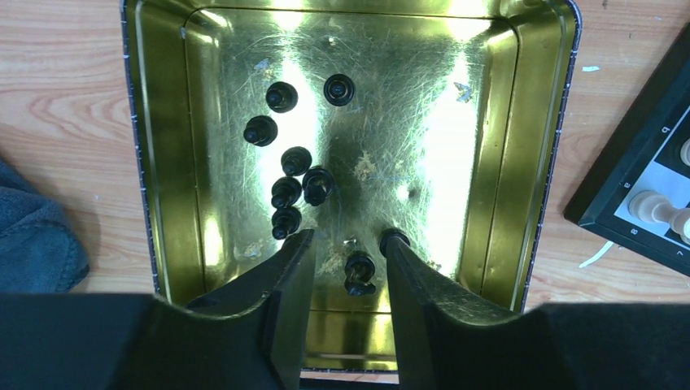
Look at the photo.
Input: Is the surface at (578, 131) nearer the camera than the surface at (535, 188), or is it the reverse?
(A) the surface at (535, 188)
(B) the surface at (578, 131)
Output: A
Input: I want to know how far the surface at (588, 242) is from the camera.
(A) 318 mm
(B) 210 mm
(C) 139 mm
Output: B
Input: I want to know how far the surface at (277, 23) is from the camera.
(A) 172 mm
(B) 115 mm
(C) 77 mm
(D) 257 mm
Output: A
Input: How far off is the surface at (535, 188) from the surface at (588, 242)?
(A) 60 mm
(B) 91 mm
(C) 40 mm
Output: B
